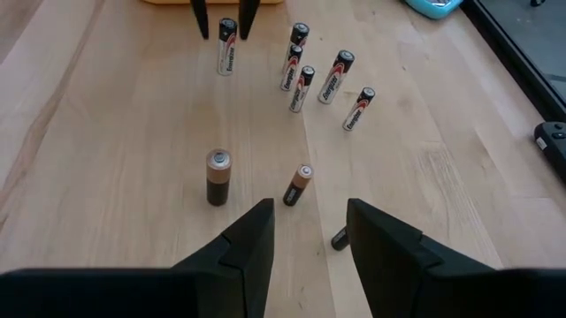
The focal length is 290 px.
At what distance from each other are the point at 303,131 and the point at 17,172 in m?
0.194

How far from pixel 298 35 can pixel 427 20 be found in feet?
0.896

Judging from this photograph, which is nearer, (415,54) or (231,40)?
(231,40)

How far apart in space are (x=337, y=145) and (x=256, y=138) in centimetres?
6.8

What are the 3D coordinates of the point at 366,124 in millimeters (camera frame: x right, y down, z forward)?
(75, -34, 263)

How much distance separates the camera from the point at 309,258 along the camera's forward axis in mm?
184

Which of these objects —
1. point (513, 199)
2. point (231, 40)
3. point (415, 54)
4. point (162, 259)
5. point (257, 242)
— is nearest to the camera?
point (257, 242)

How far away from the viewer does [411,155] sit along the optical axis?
0.831 feet

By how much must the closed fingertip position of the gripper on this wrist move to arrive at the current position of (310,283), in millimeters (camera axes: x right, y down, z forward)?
(5, 56, 67)

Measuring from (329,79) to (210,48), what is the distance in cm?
11.9

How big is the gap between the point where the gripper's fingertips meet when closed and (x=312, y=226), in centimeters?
9.1

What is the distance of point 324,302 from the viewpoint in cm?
17.1

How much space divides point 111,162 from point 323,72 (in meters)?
0.205

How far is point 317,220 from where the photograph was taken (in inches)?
7.86

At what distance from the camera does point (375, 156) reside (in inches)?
9.58

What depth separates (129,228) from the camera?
0.559ft

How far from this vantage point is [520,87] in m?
0.359

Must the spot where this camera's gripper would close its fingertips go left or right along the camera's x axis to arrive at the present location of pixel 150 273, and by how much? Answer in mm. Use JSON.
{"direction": "left", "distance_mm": 27}

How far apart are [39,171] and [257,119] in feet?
0.491

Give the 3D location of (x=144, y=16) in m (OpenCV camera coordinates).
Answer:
(-0.137, -0.141, 0.278)

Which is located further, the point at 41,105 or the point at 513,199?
the point at 513,199

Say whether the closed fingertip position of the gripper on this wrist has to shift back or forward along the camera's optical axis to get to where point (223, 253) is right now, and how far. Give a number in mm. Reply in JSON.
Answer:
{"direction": "back", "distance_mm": 45}

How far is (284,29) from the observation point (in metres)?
0.318

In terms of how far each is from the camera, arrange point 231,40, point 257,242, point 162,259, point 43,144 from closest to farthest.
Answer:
point 257,242 < point 162,259 < point 43,144 < point 231,40

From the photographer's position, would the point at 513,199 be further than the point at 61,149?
Yes

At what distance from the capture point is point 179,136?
0.213m

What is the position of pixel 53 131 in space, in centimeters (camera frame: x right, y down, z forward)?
(-15.7, -2.0, 19.3)
